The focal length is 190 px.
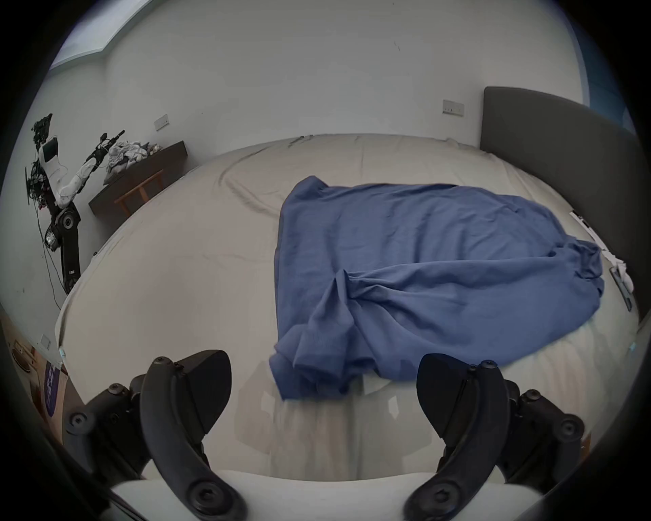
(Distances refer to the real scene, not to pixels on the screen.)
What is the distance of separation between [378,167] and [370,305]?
1.551 feet

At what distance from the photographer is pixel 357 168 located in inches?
19.42

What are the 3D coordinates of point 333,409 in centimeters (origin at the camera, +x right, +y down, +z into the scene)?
(0.5, 11.5, 12.1)

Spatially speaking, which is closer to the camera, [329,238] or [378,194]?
[329,238]

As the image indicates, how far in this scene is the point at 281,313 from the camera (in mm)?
187

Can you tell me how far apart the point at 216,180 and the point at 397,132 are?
1.118 metres

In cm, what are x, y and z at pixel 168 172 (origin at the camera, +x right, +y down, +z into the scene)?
(-121.7, -69.1, 106.1)

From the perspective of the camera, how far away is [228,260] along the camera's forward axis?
0.262 metres

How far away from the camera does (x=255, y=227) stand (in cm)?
31.8

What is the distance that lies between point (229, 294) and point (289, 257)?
0.288 ft

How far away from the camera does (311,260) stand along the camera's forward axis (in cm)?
22.7

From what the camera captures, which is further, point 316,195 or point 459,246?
point 316,195

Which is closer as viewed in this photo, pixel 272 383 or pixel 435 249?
pixel 272 383

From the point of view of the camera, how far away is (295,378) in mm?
126

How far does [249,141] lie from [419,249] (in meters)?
1.377

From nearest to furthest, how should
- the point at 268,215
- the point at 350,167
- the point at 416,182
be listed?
the point at 268,215 < the point at 416,182 < the point at 350,167

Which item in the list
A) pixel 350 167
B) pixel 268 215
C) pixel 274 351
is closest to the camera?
pixel 274 351

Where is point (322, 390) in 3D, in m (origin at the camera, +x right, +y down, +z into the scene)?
(-0.002, 0.099, 0.127)

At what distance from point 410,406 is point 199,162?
1783 millimetres

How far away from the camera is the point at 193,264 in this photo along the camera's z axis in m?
0.266

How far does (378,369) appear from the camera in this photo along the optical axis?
0.127 metres

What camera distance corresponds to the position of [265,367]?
0.151 meters

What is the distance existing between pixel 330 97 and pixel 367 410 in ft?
4.515
